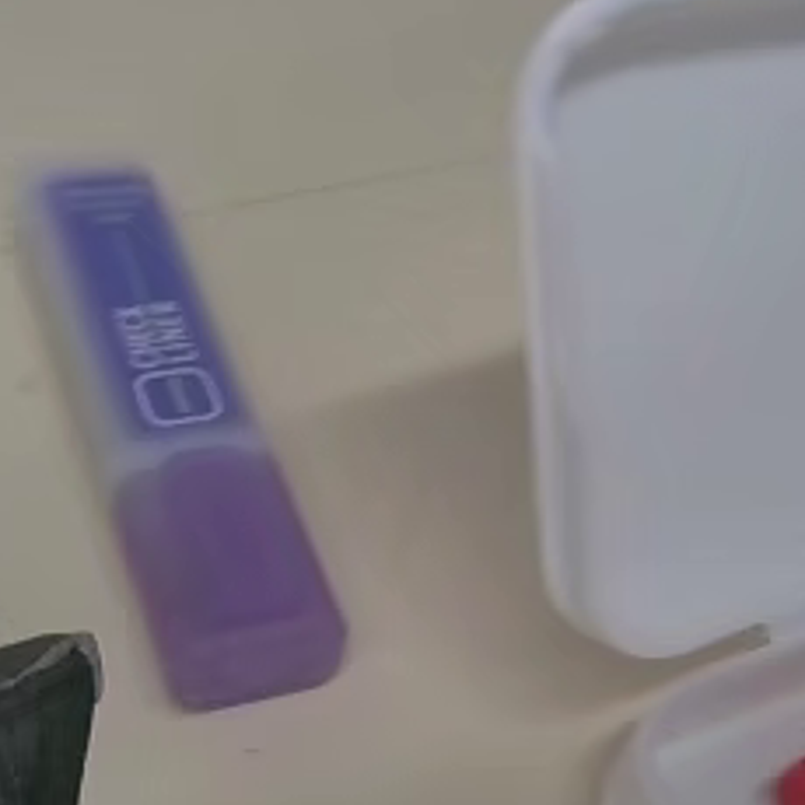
gripper opening for the purple marker = 2.5 cm
depth reading for the purple marker = 21.5 cm
